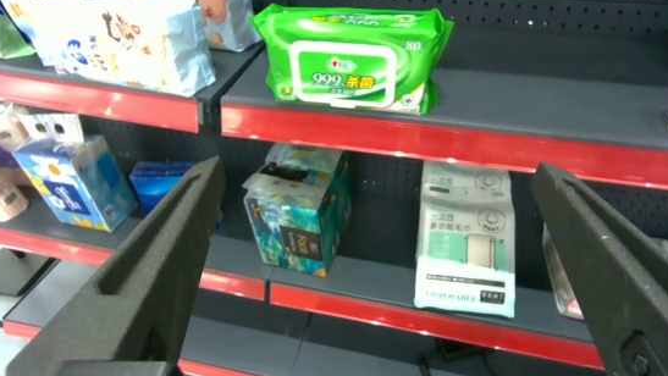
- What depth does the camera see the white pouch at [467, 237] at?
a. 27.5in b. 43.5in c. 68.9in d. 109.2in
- a
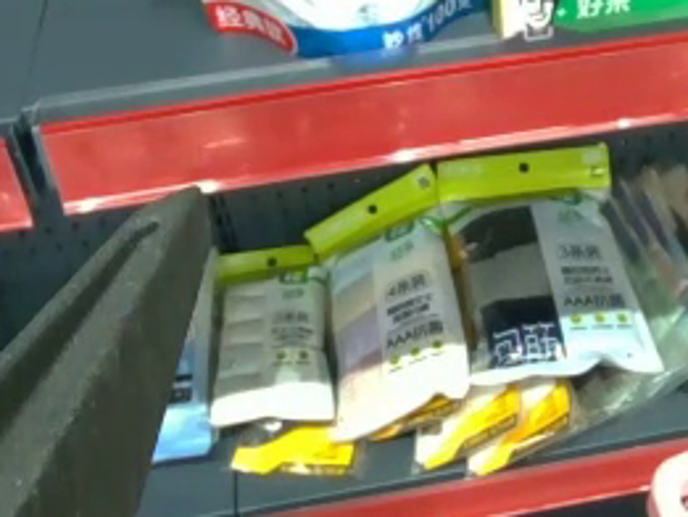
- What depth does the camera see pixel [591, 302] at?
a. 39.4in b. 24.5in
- b
